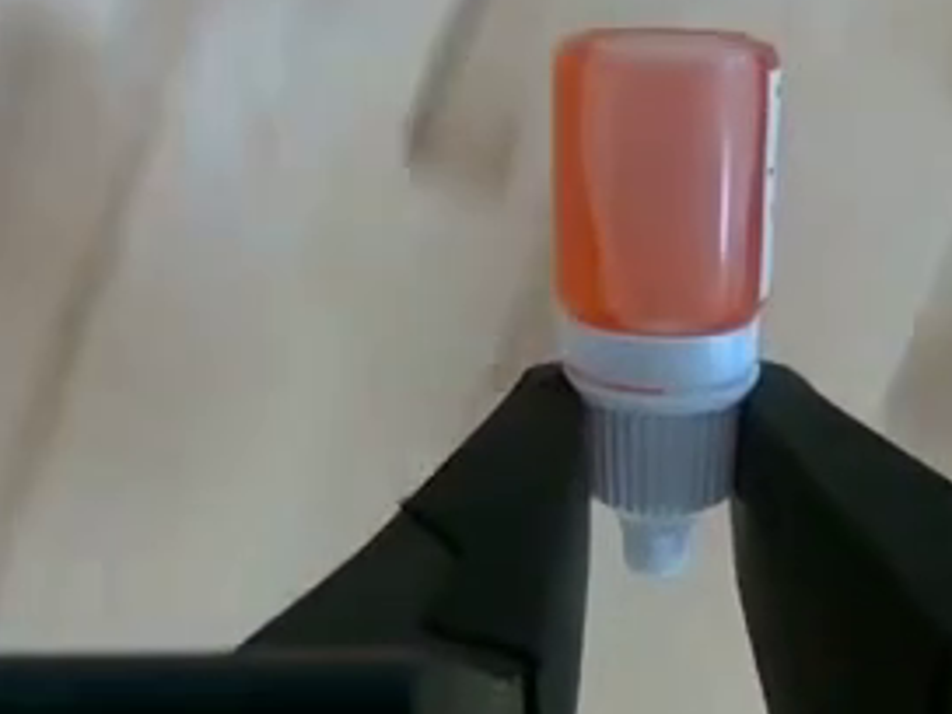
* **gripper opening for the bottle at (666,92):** 2 cm
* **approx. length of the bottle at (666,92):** 5 cm
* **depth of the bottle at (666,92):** 9 cm
